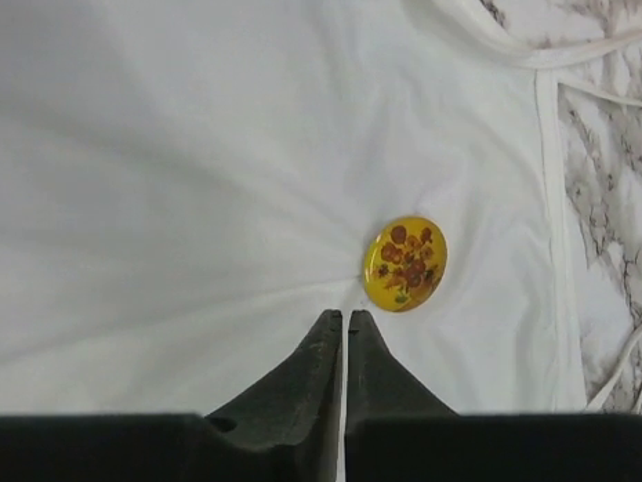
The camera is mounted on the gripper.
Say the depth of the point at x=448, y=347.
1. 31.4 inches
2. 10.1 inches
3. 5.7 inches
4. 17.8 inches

2

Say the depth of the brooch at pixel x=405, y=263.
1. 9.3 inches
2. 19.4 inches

1

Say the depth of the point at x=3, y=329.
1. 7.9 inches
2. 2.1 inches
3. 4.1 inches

1

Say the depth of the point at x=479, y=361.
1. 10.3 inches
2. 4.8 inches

1

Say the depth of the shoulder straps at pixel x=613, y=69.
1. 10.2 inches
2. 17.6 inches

1

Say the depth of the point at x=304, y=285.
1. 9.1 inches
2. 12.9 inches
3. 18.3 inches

1

